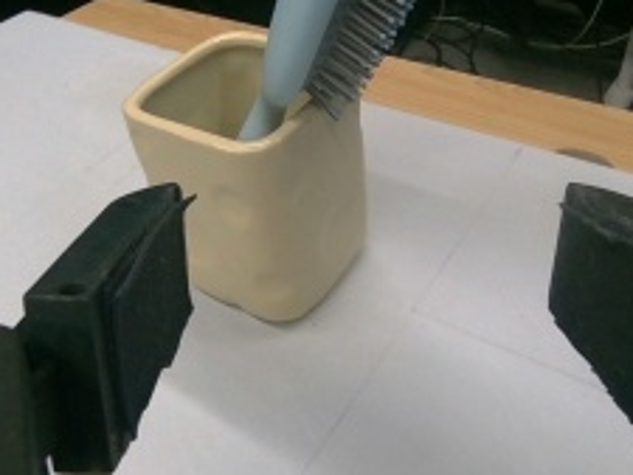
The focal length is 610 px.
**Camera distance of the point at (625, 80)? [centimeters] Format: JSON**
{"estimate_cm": 151.6}

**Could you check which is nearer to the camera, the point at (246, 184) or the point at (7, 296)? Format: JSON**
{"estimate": "point at (246, 184)"}

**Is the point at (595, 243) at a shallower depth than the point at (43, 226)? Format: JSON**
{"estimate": true}

